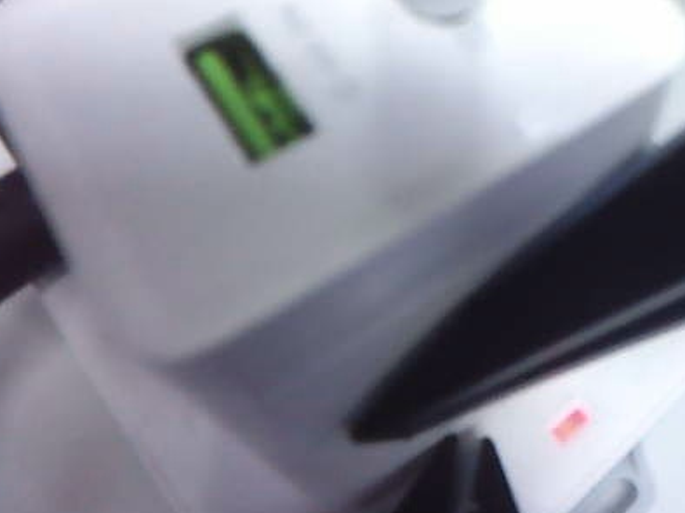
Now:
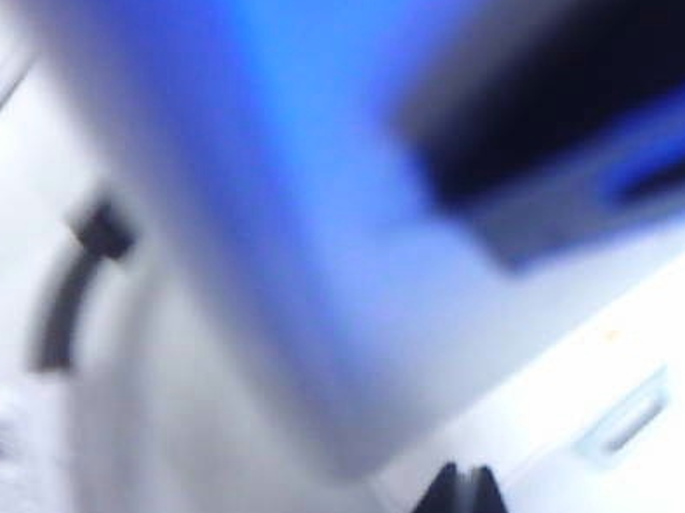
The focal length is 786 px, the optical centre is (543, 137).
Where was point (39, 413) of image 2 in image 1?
out of view
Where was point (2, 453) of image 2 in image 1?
out of view
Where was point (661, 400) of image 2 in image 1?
[636, 481]
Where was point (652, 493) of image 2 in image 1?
out of view
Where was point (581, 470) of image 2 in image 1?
out of view
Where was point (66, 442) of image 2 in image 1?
out of view
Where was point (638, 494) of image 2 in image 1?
out of view
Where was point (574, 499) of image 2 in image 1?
out of view
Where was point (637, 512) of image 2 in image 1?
out of view
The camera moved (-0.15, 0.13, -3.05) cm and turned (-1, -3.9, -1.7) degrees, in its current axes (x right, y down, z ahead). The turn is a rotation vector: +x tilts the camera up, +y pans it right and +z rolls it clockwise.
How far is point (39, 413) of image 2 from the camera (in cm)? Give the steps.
In image 1: out of view, so can't triangulate
Depth by eye ≈ 14.1 cm
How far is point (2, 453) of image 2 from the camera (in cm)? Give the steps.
In image 1: out of view, so can't triangulate
Depth by eye ≈ 14.0 cm
